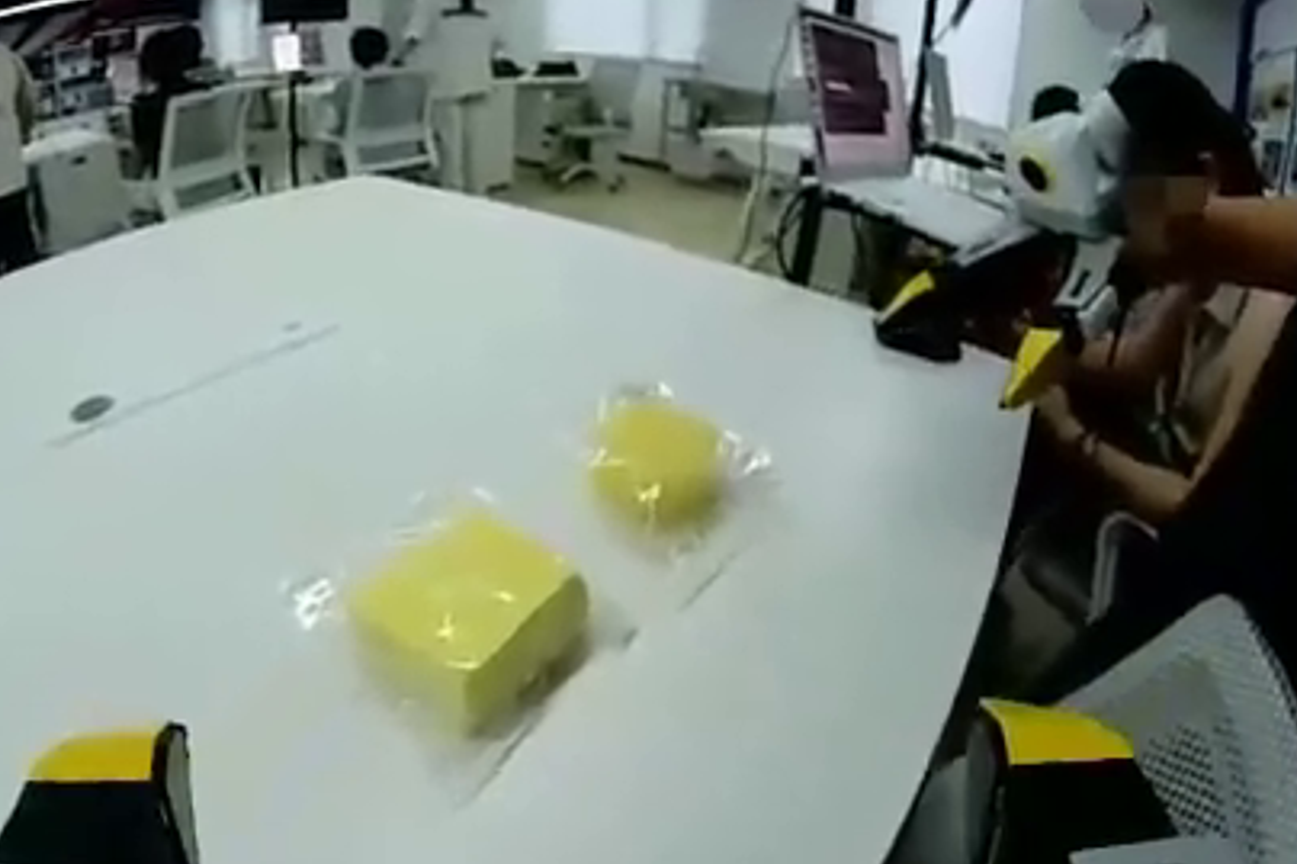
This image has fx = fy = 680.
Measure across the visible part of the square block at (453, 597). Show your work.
True span ~ 8.7 cm
Endpoints: (406, 547), (537, 688)
Span in the image = sqrt((537 - 406)**2 + (688 - 547)**2) = 192 px
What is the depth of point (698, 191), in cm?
458.7
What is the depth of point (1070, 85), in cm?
308.5
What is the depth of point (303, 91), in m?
3.329
